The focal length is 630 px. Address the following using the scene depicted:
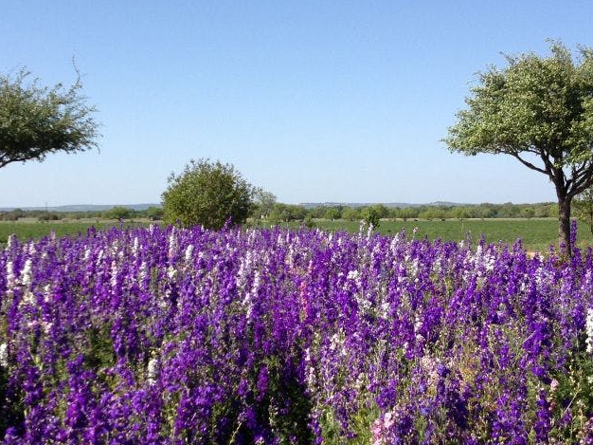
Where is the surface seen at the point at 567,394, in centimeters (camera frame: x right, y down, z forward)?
(187, 119, 439)

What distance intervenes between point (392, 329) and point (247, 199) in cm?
2039

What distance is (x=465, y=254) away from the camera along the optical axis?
31.3 feet

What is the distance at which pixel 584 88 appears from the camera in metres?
23.7

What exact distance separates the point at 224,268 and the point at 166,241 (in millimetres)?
3581

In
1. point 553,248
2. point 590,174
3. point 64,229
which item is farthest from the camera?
point 64,229

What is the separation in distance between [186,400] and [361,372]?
134 centimetres

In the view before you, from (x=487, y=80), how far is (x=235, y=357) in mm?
24298

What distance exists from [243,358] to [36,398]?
1.47m

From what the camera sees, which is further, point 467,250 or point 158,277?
point 467,250

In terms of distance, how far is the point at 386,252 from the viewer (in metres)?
9.55

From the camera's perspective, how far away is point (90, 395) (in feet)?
11.7

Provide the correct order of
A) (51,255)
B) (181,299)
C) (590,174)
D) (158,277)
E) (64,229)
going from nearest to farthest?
(181,299) → (158,277) → (51,255) → (590,174) → (64,229)

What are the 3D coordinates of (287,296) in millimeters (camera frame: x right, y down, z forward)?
(-98, 786, 6661)

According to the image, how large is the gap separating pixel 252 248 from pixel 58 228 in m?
45.9

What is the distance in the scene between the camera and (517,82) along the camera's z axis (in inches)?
949

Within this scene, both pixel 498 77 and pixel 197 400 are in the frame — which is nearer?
pixel 197 400

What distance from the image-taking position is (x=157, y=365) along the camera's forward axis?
4.35 metres

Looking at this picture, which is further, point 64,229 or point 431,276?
point 64,229

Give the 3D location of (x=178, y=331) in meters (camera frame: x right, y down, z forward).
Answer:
(-0.91, 0.84, 4.83)

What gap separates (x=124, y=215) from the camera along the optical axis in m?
77.9

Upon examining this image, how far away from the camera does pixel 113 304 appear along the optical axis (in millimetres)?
5799

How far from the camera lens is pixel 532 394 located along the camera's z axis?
11.7 ft
